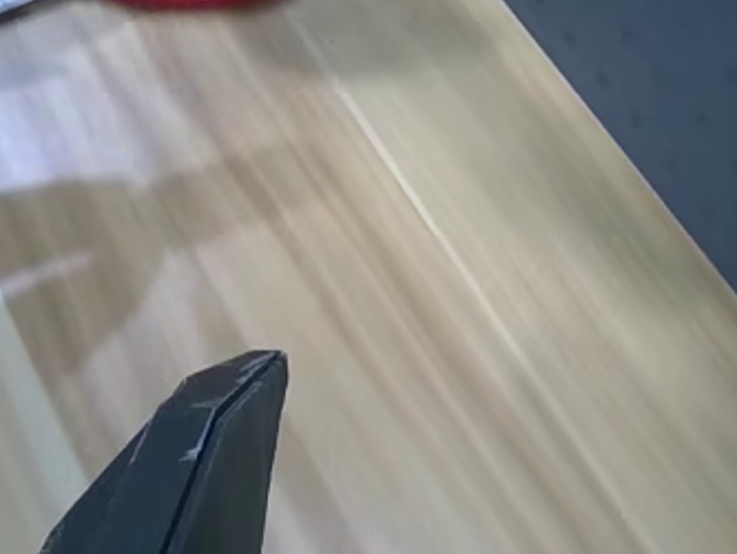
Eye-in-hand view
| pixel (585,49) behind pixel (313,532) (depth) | 11.2 centimeters |
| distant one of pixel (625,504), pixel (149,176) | pixel (149,176) |
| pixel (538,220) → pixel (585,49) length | 8.1 centimeters |
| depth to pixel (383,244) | 30.2 centimeters |
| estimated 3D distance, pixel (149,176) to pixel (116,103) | 3.4 centimeters |
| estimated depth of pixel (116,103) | 32.0 centimeters |
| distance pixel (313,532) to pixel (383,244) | 10.4 centimeters |
